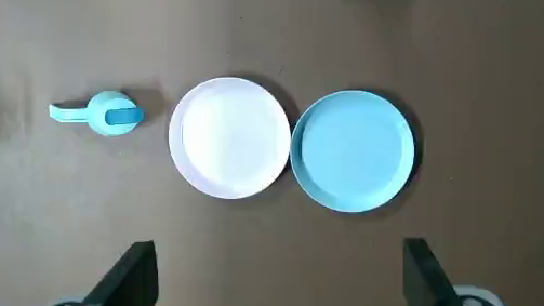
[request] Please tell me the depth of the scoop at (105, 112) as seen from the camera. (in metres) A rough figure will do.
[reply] 0.58 m
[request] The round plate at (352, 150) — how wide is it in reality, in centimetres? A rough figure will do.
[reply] 19 cm
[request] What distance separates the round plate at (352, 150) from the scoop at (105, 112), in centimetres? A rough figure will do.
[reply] 36 cm
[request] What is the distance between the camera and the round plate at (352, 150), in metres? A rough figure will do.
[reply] 0.64 m
